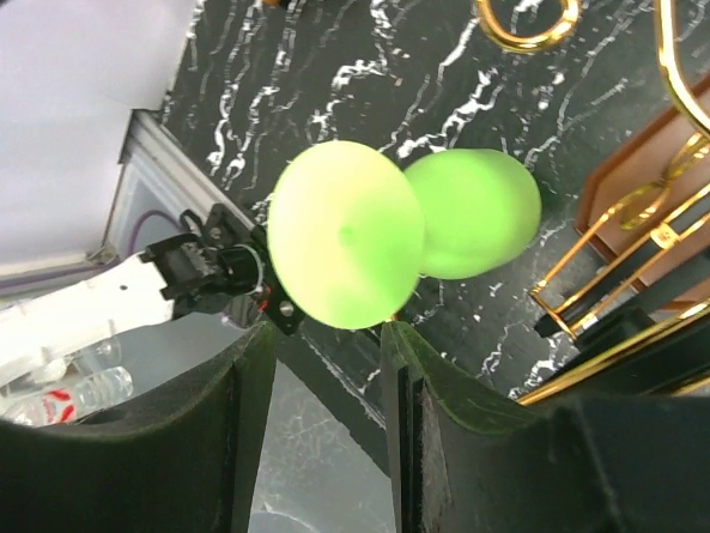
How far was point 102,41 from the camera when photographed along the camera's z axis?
1.951 ft

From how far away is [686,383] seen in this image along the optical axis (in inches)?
4.83

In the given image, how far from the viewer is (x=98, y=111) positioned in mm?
657

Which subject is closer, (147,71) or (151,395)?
(151,395)

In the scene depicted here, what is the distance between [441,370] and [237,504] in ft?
0.181

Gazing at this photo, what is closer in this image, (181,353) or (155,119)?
(155,119)

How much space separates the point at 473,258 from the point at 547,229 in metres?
0.185

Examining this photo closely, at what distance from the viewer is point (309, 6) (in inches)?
19.75

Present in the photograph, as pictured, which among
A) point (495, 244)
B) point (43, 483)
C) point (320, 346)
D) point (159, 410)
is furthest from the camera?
point (320, 346)

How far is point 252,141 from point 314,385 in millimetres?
311

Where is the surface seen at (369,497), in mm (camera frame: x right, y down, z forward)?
(18, 285, 572)

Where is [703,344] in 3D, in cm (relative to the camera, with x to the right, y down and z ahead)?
(8.7, 1.9, 11.6)

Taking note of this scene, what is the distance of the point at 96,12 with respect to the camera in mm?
567

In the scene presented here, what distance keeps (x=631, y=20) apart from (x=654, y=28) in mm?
17

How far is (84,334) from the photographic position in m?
0.431

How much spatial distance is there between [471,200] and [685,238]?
20.0 centimetres

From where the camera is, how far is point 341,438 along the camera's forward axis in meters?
0.580

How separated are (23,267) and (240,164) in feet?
1.398

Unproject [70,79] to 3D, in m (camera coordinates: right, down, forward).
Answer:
(-0.364, -0.239, 0.600)

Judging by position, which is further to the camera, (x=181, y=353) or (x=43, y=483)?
(x=181, y=353)

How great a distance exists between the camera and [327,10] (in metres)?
0.490

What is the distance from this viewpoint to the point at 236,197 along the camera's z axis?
2.008ft

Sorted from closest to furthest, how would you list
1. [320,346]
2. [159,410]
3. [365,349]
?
[159,410], [365,349], [320,346]
